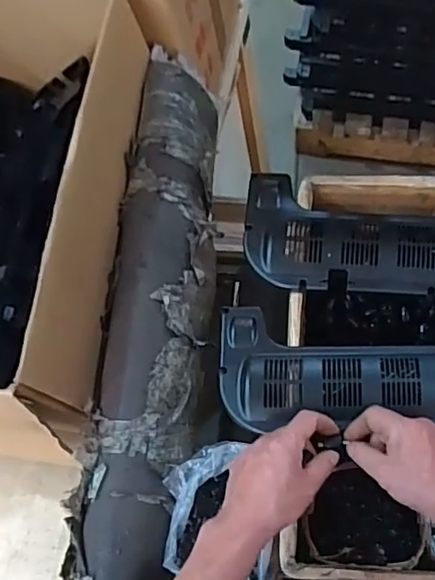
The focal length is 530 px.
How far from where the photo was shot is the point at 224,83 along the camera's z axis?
1.145m

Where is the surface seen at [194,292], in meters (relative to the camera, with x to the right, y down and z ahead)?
(-0.023, 0.016, 0.727)

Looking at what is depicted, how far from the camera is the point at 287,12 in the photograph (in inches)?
83.58

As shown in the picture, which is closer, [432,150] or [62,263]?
[62,263]

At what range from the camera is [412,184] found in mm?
747

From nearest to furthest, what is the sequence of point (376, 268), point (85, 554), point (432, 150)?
point (85, 554) → point (376, 268) → point (432, 150)

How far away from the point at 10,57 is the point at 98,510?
723mm

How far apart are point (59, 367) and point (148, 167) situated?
0.978 ft

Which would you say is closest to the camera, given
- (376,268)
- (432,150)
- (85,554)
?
(85,554)

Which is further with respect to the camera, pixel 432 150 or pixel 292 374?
pixel 432 150

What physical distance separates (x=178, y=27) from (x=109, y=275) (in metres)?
0.365

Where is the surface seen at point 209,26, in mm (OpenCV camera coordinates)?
(5, -395, 1013)

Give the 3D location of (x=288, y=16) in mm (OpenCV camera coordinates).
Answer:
(277, -881, 2123)

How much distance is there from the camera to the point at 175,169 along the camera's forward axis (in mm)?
805

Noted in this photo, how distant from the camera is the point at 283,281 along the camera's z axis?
701 mm

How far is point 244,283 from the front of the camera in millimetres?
973

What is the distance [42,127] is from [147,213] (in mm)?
260

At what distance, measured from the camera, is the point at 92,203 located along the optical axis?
0.741 m

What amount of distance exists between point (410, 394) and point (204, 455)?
0.857 feet

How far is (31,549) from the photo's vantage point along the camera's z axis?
79.9 centimetres

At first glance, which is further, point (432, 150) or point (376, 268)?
point (432, 150)

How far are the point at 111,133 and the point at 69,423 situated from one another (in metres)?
0.379

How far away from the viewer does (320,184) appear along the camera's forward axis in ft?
2.477
